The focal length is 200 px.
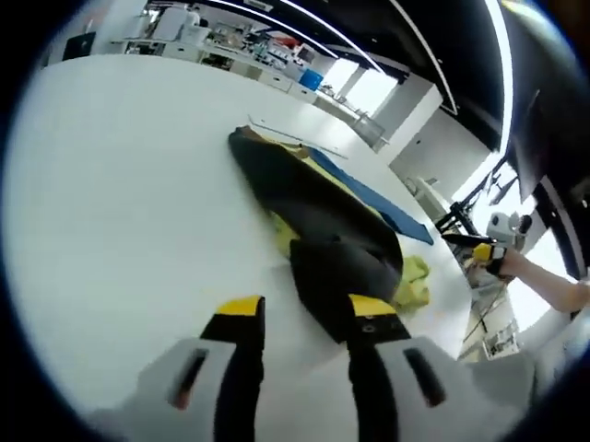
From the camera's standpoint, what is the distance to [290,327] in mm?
132

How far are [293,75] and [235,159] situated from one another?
280.9 cm

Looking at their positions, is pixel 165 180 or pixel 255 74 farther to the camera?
pixel 255 74

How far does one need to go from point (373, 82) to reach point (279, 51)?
3.022 m

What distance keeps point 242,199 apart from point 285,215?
0.051m

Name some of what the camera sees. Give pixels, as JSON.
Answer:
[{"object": "white desk", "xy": [120, 175]}]

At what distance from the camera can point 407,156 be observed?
178.61 inches

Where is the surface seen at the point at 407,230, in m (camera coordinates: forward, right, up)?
(0.409, 0.244, -0.037)

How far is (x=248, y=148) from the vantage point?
0.220m

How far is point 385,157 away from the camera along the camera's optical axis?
4284mm

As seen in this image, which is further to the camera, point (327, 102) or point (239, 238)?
point (327, 102)

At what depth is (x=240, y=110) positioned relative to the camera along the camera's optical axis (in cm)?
37.1

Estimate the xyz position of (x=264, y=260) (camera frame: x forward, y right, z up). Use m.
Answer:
(0.163, -0.034, -0.039)

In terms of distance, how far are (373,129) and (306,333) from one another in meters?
3.075

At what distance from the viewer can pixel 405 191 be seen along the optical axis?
2.379 feet

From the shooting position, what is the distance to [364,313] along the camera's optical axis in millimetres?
89

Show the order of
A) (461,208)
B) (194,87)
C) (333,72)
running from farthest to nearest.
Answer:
(333,72) → (461,208) → (194,87)

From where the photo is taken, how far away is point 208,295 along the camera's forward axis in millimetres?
116
